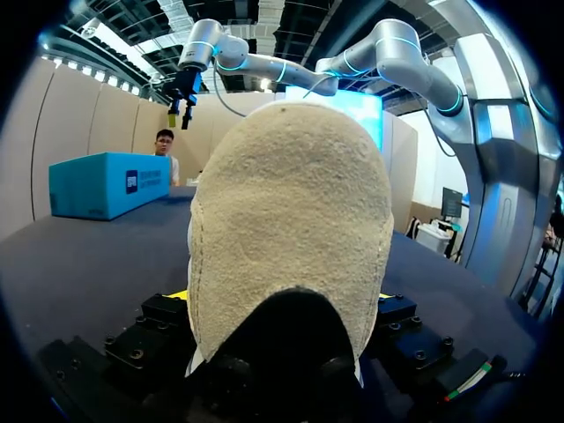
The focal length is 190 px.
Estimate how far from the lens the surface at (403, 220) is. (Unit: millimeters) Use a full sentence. Looking through the camera, the surface at (403, 220) is about 2496 mm away.
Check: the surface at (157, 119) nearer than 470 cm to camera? Yes
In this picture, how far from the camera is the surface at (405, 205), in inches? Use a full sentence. The surface at (405, 205) has a depth from the camera of 96.2 in.
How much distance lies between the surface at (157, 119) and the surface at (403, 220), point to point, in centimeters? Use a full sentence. The estimated distance from the surface at (403, 220) to the surface at (157, 119) is 406.8 cm.
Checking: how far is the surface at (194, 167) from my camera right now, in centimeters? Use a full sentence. Measured from the camera, the surface at (194, 167) is 221.7 cm away.
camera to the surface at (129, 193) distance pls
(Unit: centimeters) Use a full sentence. The surface at (129, 193) is at a depth of 34.1 cm.
